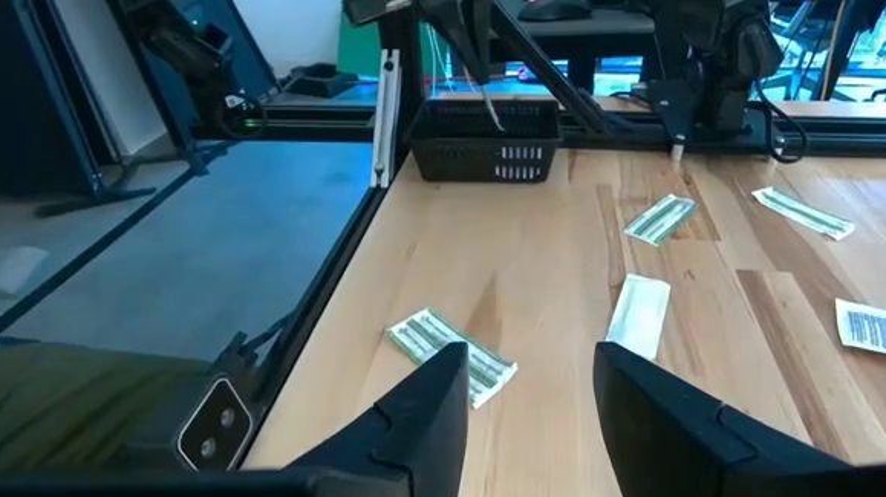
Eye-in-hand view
Along the approach direction, how far is the white wrapper at x=638, y=311 past the fingertips, in mm? Digits only.
237
Is the target, the white wrapper at x=638, y=311, left or right of where the fingers are?
right
